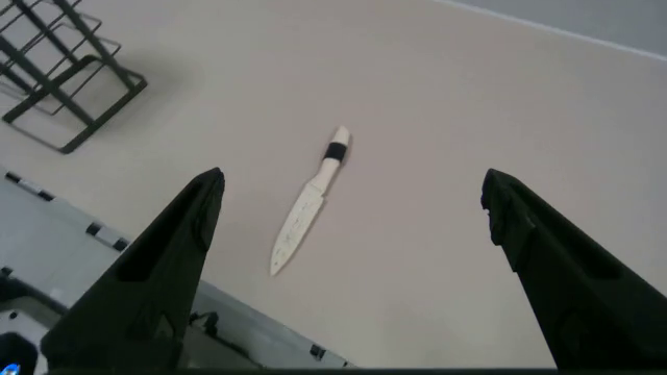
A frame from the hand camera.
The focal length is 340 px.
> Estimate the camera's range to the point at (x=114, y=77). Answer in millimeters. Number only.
478
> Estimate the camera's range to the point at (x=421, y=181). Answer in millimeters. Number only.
389
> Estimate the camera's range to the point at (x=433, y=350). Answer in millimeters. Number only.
318
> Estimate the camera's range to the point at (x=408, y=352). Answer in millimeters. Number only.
319
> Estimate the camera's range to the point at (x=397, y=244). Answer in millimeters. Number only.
361
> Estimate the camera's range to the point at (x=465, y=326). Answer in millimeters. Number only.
325
